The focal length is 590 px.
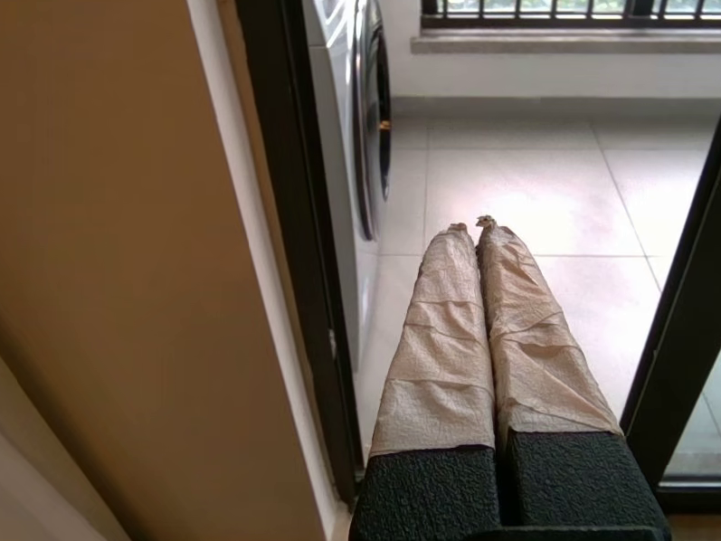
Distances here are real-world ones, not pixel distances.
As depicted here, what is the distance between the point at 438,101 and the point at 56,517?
74.42 inches

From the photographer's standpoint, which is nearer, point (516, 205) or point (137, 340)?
point (137, 340)

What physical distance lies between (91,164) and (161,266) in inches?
4.36

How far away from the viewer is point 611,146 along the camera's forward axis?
76.80 inches

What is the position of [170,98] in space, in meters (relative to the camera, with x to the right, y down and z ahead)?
(-0.139, -0.127, 0.449)

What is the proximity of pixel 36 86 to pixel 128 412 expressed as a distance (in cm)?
40.9

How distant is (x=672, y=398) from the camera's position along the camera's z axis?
0.75m

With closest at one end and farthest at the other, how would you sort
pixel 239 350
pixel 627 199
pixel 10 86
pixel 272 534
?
1. pixel 10 86
2. pixel 239 350
3. pixel 272 534
4. pixel 627 199

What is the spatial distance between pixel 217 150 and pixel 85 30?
4.60 inches

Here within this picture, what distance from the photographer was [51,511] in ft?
2.19

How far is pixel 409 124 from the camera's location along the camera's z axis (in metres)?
2.17

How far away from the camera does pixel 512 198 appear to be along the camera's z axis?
5.803 ft

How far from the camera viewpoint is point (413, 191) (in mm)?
1838

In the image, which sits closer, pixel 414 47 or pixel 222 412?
pixel 222 412

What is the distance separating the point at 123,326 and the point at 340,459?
1.425 ft

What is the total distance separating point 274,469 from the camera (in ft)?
2.58

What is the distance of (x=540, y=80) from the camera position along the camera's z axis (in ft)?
6.92

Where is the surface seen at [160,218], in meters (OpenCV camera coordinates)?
(-0.170, -0.044, 0.523)

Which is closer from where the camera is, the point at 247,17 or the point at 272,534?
the point at 247,17

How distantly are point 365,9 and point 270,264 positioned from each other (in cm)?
62.4

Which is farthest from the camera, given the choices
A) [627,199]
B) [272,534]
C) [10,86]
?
[627,199]

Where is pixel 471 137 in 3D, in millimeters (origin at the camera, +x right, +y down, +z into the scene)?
(404, -478, 2070)

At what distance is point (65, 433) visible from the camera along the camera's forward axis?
0.76 m
